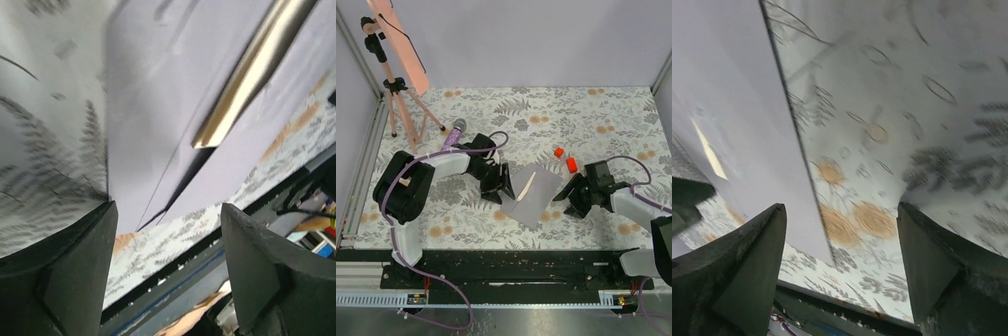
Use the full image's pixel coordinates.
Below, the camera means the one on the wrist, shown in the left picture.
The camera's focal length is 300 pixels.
- Within 2 cm, is the end effector aimed at the grey paper at <167, 105>?
1. Yes
2. No
- 2
- Distance from the jaw tips to the grey paper at <167, 105> along the approach axis?
1. 3.5 cm
2. 2.1 cm
- 2
